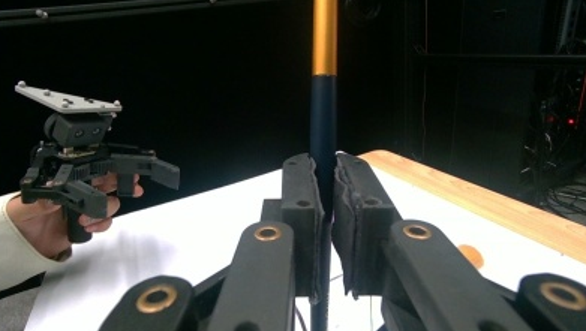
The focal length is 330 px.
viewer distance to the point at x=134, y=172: 37 cm
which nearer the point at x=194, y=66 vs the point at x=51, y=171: the point at x=51, y=171
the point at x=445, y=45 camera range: 136 cm
